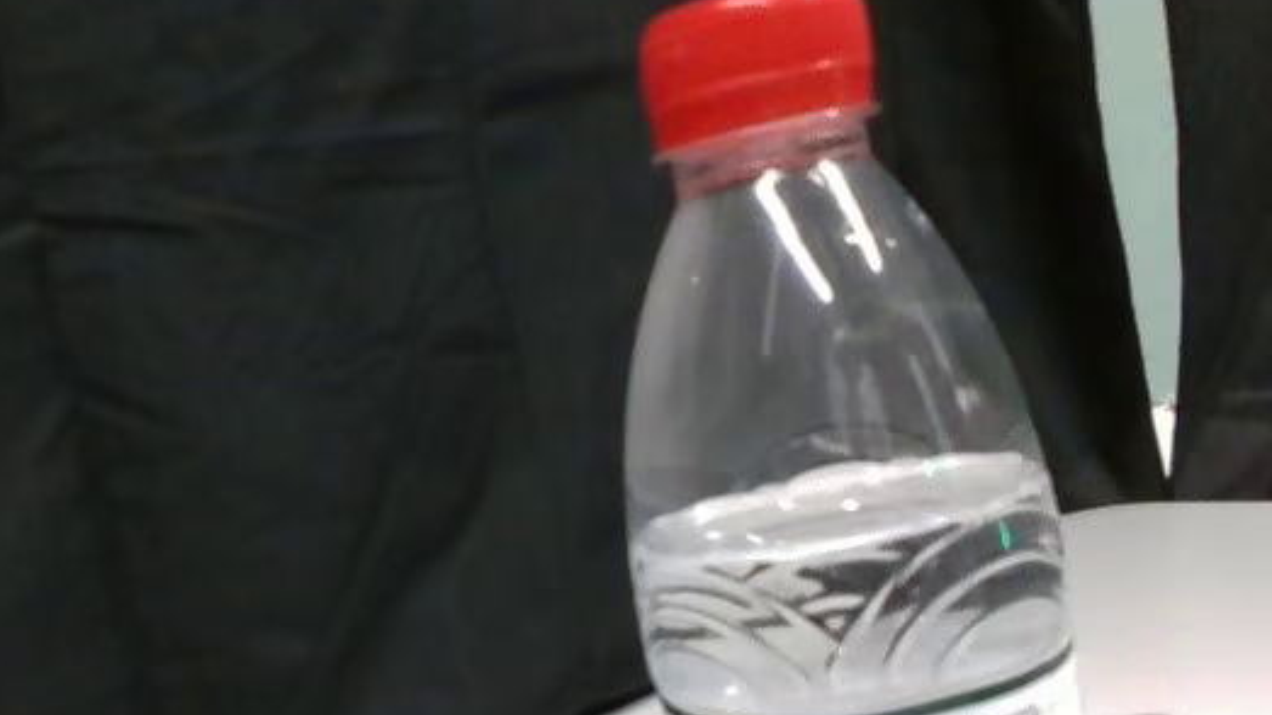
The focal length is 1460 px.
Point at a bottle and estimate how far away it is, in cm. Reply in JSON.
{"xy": [847, 648], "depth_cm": 20.2}
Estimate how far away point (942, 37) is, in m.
0.727
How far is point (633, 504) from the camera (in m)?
0.225
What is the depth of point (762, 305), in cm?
20.5
